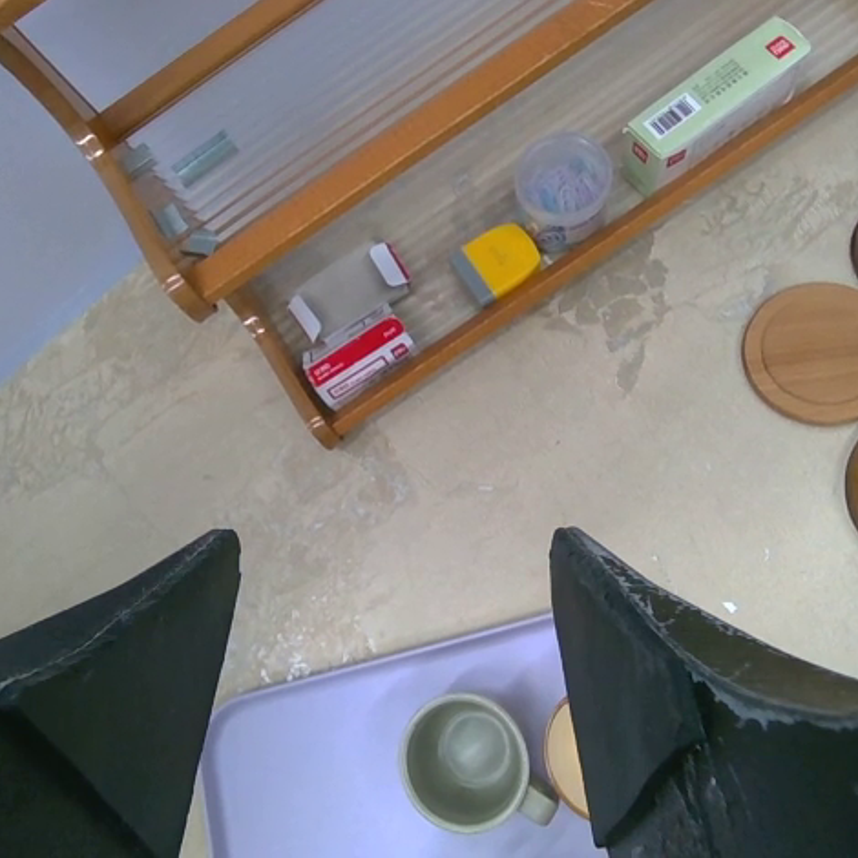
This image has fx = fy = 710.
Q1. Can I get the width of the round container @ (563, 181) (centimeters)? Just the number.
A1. 5.9

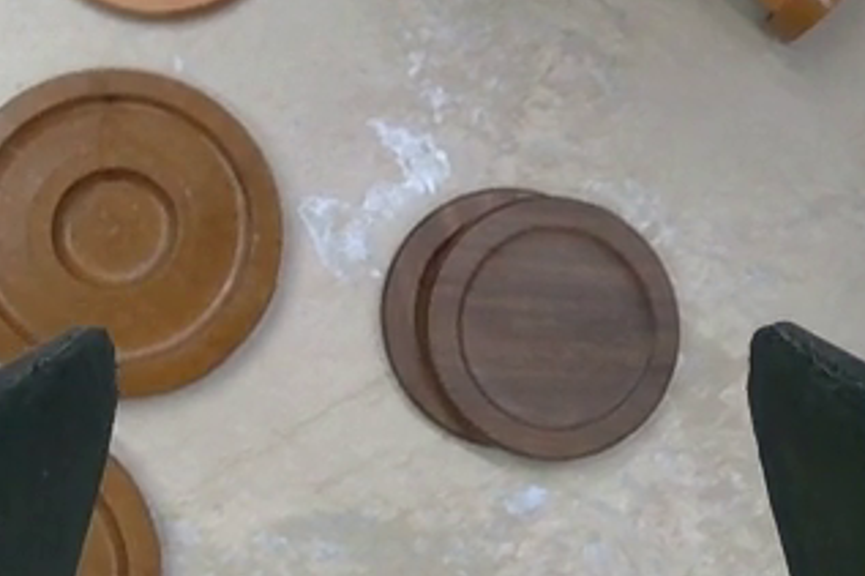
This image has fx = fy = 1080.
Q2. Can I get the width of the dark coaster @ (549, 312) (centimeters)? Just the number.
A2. 8.8

